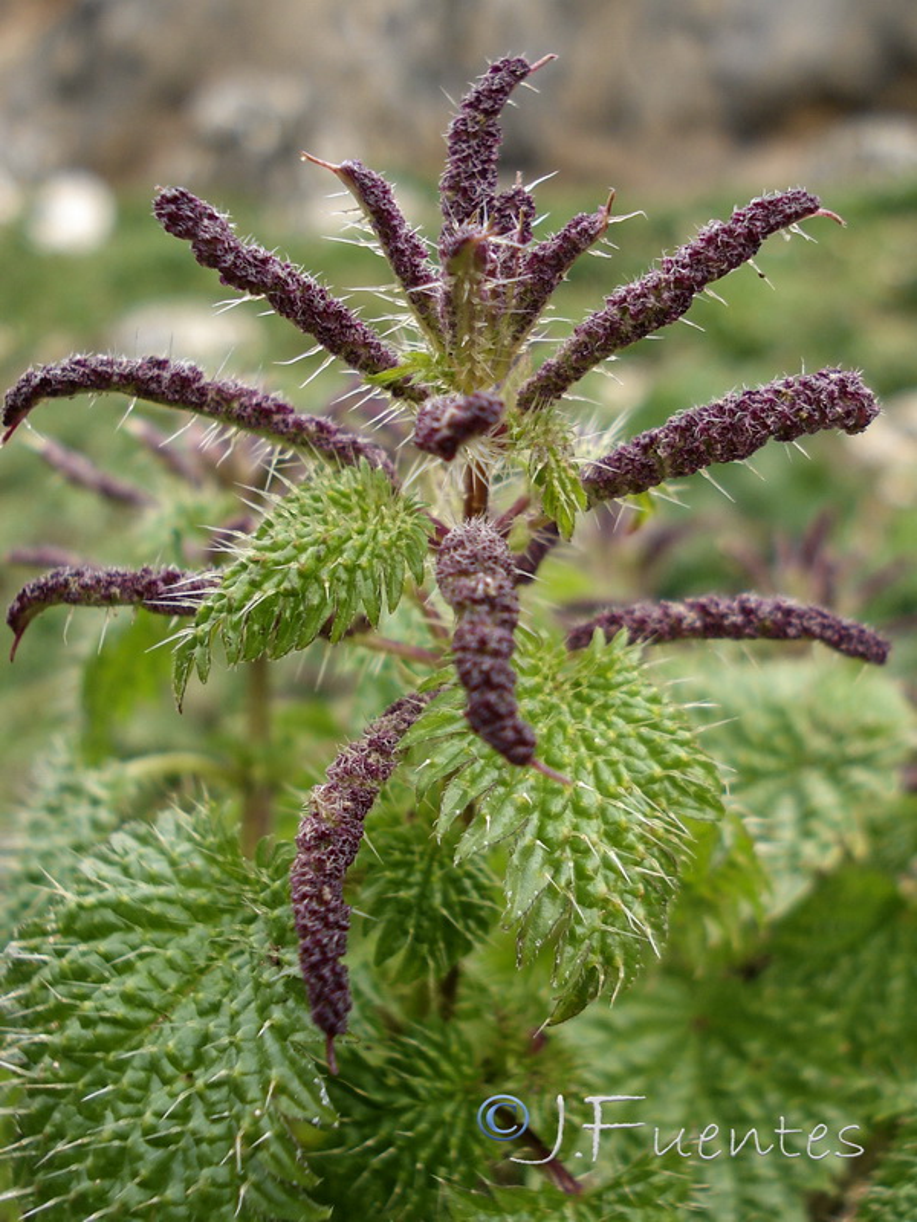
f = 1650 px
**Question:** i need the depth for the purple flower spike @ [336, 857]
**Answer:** 6.3 inches

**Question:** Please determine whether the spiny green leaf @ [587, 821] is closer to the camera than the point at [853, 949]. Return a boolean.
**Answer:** True

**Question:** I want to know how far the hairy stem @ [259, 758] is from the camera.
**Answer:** 9.7 inches

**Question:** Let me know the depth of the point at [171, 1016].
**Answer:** 6.8 inches

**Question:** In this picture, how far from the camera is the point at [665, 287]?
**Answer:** 6.5 inches

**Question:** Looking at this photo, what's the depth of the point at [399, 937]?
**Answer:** 7.1 inches

